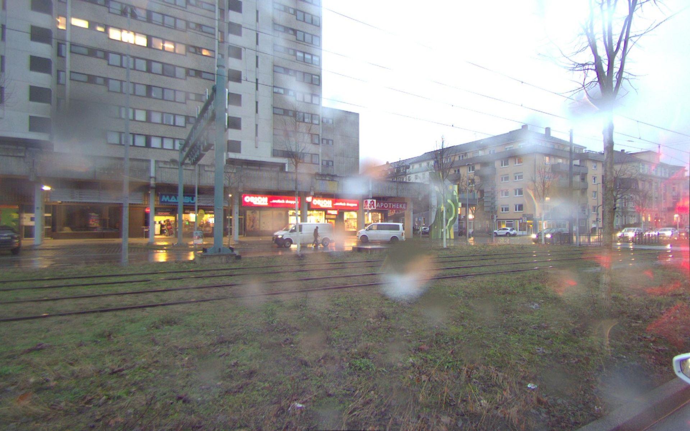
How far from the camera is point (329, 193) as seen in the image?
45.3 metres

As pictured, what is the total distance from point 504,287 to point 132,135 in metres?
43.5

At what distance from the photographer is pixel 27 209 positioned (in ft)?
108

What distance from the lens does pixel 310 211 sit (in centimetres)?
5352

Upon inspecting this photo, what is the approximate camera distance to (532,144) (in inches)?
2430

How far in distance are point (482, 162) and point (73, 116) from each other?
66.5m

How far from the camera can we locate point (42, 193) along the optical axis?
31045 mm

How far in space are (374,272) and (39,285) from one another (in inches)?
303

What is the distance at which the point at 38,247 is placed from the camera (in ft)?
76.8

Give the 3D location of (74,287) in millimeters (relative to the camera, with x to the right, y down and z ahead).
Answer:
(-5654, 1380, 7317)

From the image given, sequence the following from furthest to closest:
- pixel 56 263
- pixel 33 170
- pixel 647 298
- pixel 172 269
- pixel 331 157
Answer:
pixel 331 157 > pixel 33 170 > pixel 56 263 > pixel 172 269 > pixel 647 298

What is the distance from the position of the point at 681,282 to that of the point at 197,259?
13.9 meters

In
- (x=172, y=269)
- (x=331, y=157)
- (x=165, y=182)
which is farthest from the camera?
(x=331, y=157)

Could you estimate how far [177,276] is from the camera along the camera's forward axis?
355 inches

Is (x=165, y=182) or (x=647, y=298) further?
(x=165, y=182)

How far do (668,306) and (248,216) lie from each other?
3805cm

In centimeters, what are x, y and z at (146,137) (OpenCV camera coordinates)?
(-2289, -880, 4030)

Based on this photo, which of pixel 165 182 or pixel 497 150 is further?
pixel 497 150

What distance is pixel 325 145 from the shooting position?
199 feet

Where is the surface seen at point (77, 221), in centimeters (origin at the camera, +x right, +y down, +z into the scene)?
(-3245, 36, 4254)

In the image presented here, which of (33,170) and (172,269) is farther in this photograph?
(33,170)

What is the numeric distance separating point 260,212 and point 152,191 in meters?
12.5

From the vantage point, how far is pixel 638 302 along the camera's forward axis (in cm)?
616
